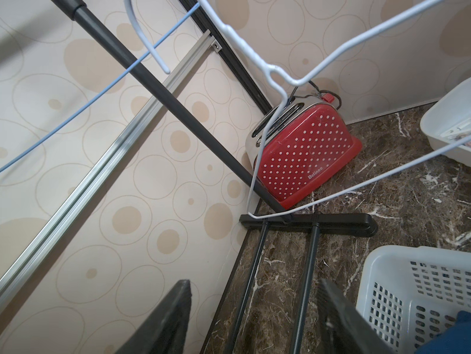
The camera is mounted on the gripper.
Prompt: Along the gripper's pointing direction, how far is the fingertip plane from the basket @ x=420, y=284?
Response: 127 millimetres from the fingertips.

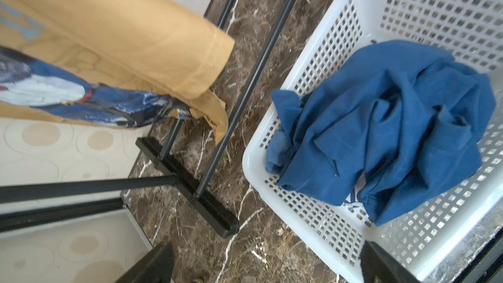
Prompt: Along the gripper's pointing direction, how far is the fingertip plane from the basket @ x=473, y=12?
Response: 205 millimetres from the fingertips.

